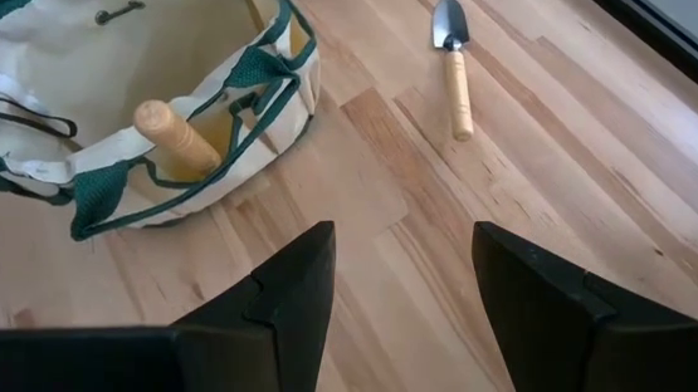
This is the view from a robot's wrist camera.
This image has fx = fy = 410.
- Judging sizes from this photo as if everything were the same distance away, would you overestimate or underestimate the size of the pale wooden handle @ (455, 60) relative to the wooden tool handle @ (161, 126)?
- Underestimate.
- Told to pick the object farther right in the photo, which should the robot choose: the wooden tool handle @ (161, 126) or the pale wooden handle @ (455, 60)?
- The pale wooden handle.
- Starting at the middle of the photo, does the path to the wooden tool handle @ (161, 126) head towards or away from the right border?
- Away from.
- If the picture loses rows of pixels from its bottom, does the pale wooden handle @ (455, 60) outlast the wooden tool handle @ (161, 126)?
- Yes.
